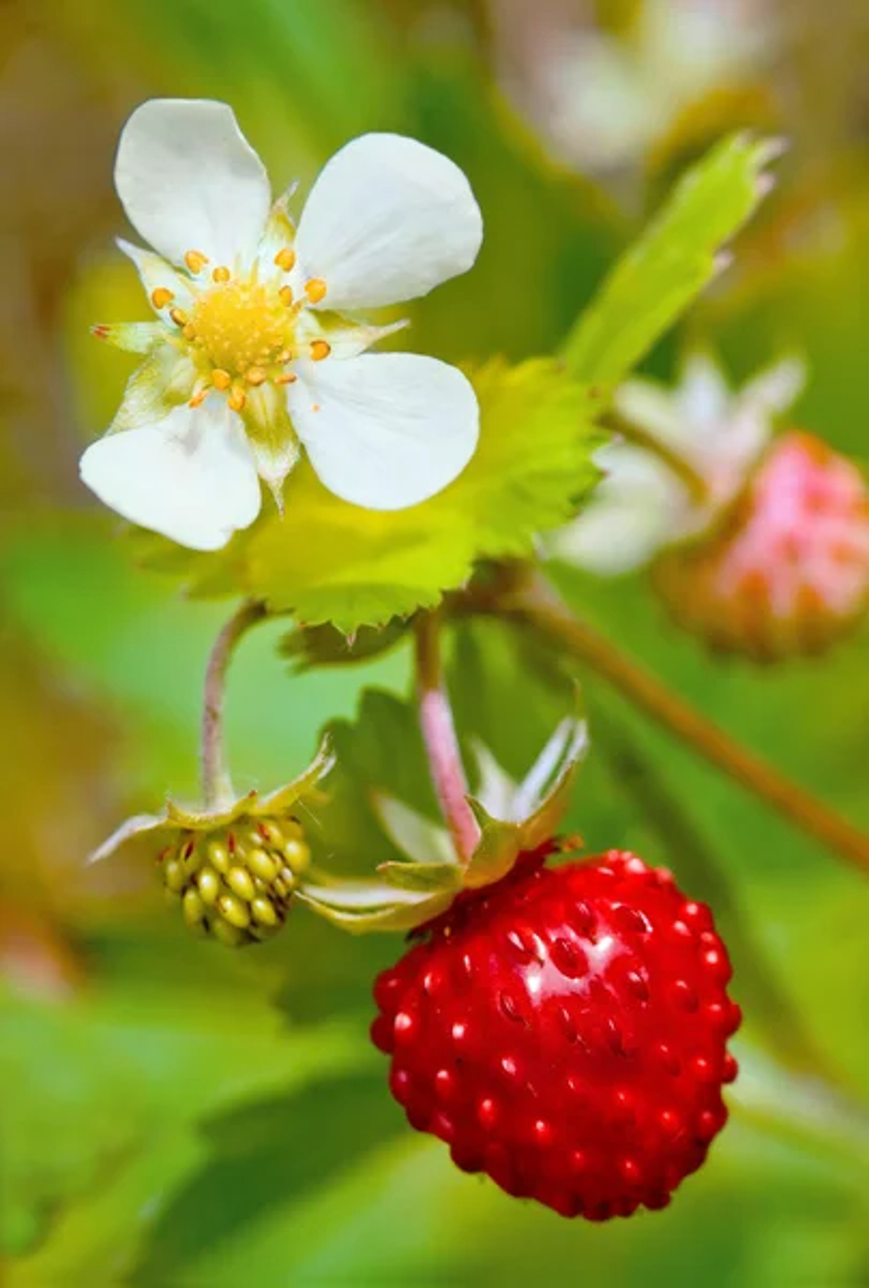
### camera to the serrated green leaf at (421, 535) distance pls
9.1cm

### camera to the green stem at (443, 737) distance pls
8.7cm

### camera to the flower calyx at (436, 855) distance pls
9.1cm

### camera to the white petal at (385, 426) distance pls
8.4cm

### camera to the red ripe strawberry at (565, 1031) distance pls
8.4cm

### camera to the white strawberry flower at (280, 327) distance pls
8.7cm

